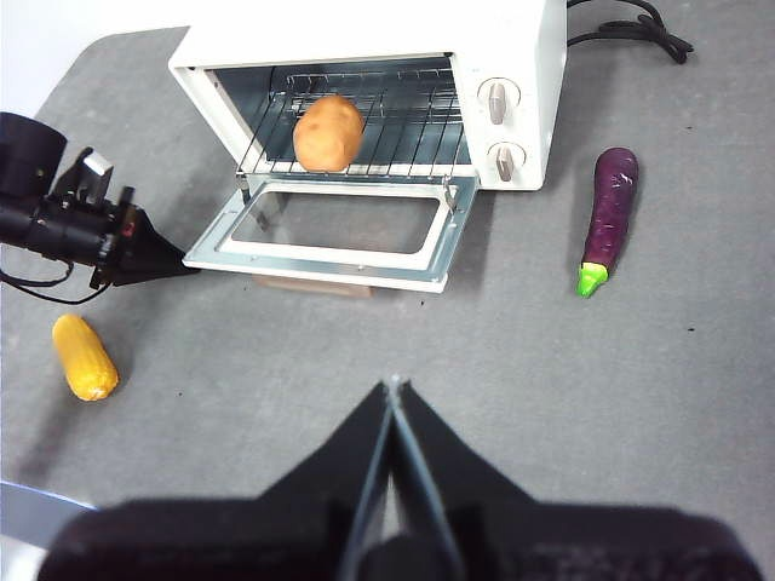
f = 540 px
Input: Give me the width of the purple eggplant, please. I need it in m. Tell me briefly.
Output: Around 0.038 m across.
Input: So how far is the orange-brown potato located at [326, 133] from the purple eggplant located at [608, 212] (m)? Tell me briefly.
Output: 0.283 m
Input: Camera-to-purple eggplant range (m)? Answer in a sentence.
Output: It's 0.529 m away.
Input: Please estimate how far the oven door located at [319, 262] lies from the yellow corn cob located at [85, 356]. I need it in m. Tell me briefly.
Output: Somewhere around 0.280 m.
